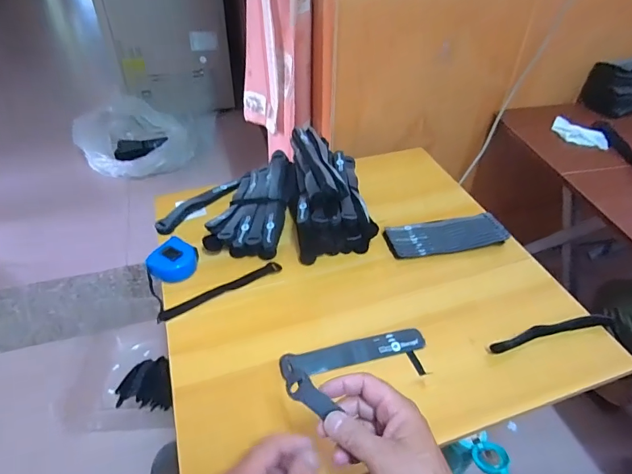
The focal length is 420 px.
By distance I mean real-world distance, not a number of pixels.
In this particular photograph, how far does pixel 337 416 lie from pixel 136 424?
80.4 centimetres

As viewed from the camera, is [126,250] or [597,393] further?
[126,250]

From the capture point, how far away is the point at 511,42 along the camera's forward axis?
921 millimetres

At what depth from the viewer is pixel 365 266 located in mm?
685

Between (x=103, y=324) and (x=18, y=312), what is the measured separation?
26.5cm

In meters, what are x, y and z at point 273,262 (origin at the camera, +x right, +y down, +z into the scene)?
(-0.070, 0.042, 0.685)

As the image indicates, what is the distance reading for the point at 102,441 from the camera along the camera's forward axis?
3.130 ft

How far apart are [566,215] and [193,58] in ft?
5.319

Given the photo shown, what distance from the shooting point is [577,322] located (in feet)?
1.959

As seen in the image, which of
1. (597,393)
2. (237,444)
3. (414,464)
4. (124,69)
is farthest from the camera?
(124,69)

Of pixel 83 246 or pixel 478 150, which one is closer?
pixel 478 150

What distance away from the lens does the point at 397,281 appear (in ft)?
2.194

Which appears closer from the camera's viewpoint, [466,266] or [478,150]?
[466,266]

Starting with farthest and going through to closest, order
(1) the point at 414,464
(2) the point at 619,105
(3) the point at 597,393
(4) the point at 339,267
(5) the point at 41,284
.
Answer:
(5) the point at 41,284
(3) the point at 597,393
(2) the point at 619,105
(4) the point at 339,267
(1) the point at 414,464

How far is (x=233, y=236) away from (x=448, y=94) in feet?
2.081

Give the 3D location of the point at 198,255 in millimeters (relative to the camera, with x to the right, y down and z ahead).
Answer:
(-195, 31, 687)

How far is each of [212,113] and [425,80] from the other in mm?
1293

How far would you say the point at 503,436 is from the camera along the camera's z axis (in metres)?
0.940

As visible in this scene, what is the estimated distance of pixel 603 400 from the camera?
3.364 feet

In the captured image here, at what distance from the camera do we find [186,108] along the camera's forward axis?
6.404 ft

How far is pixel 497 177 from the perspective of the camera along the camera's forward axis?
3.430ft

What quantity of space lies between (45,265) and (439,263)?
1.271 m

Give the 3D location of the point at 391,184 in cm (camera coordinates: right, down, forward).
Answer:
(15.9, -10.9, 87.3)
